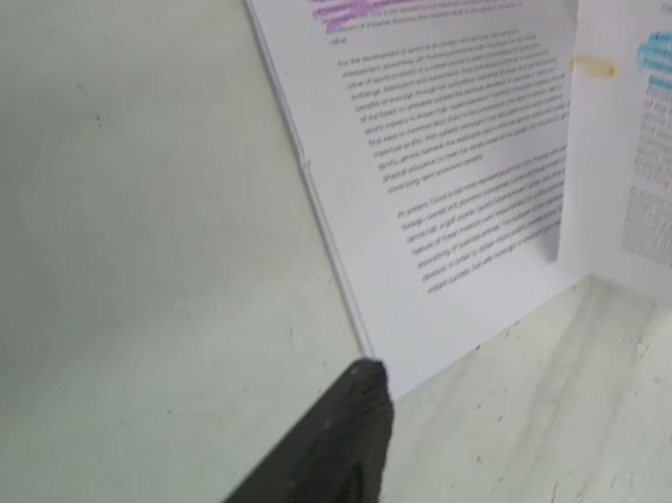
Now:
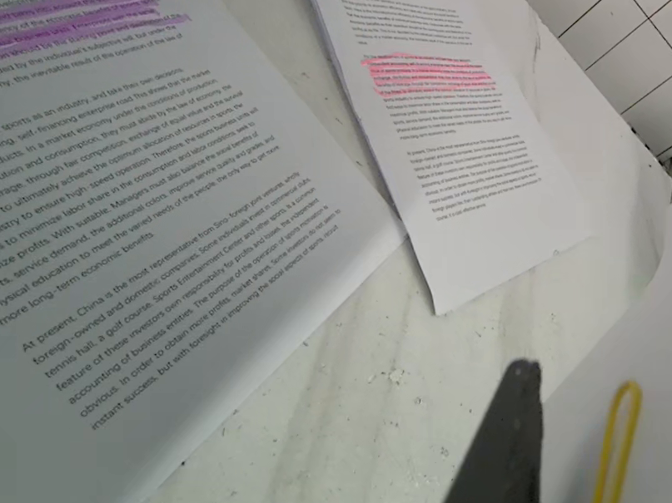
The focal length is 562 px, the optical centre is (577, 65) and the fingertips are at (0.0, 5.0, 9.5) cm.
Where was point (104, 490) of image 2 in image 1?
[428, 343]
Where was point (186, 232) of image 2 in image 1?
[504, 162]
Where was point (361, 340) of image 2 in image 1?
[617, 303]
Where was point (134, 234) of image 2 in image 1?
[471, 152]
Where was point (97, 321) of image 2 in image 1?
[441, 211]
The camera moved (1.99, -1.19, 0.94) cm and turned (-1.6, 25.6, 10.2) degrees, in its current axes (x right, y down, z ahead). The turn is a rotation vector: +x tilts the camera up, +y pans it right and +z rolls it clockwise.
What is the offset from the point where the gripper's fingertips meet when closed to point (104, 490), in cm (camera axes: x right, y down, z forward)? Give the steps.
Match in image 1: (428, 343)
Lens distortion: small
Without the rotation = (428, 343) rotated by (1.6, -25.6, -10.2) degrees = (176, 439)
Disparity in x = 176 - 104 = 72 px
Pixels from centre = 176 - 577 = -401 px
Depth = (focal length · move right - pixels from centre · move ahead) / disparity = (562 · 1.99 - (-401) · 0.94) / 72 = (1118.38 - (-376.94)) / 72 = 1495.32 / 72 = 20.8 cm
Right of the camera ≈ -17.7 cm
Down from the camera ≈ 14.8 cm
Offset = (right, down, depth) - fingertips = (-17.7, 14.8, 20.8) - (0.0, 5.0, 9.5) = (-17.7, 9.8, 11.3) cm
Would closing now pinch that exact spot? no
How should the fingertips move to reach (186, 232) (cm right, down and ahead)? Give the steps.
Match in image 1: (504, 162)
Lens distortion: small
Without the rotation = (504, 162) rotated by (1.6, -25.6, -10.2) degrees = (237, 199)
Disparity in x = 237 - 186 = 51 px
Pixels from centre = 237 - 577 = -340 px
Depth = (focal length · move right - pixels from centre · move ahead) / disparity = (562 · 1.99 - (-340) · 0.94) / 51 = (1118.38 - (-319.6)) / 51 = 1437.98 / 51 = 28.2 cm
Right of the camera ≈ -19.7 cm
Down from the camera ≈ 7.9 cm
Offset = (right, down, depth) - fingertips = (-19.7, 7.9, 28.2) - (0.0, 5.0, 9.5) = (-19.7, 2.9, 18.7) cm
Would closing now pinch that exact spot? no
